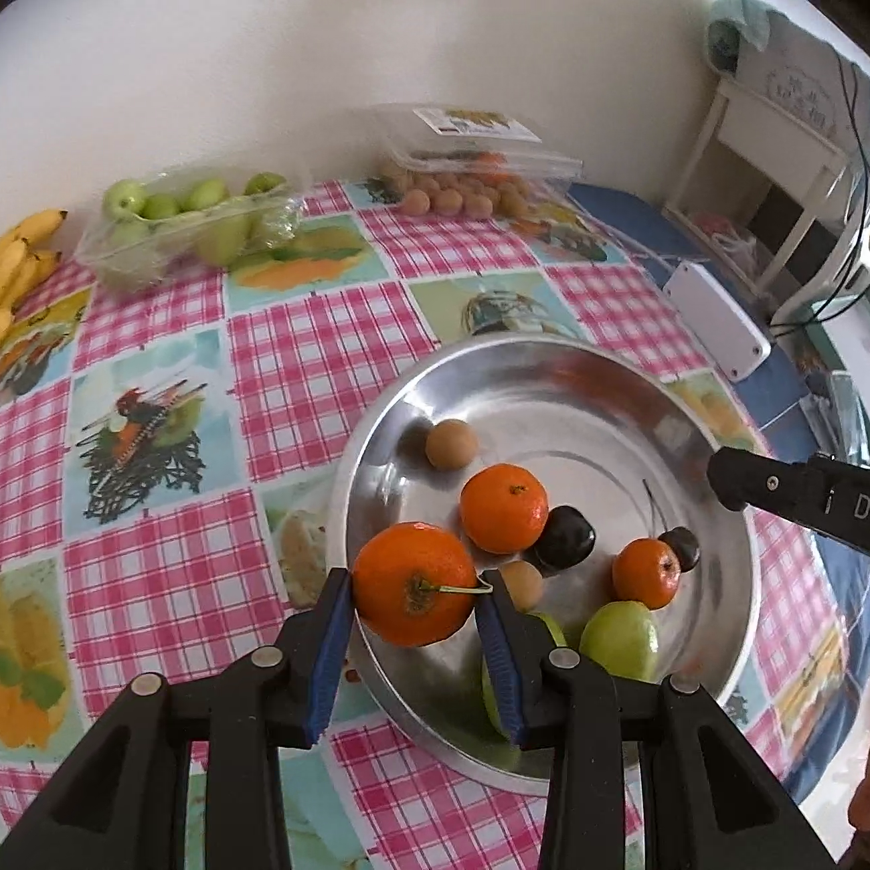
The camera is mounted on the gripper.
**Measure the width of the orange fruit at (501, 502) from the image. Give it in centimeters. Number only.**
3.9

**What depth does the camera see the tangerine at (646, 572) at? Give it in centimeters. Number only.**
16.9

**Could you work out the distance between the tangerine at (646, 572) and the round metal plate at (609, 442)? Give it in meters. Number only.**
0.090

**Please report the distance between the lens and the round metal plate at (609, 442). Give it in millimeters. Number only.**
230

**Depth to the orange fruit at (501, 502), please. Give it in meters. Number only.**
0.172

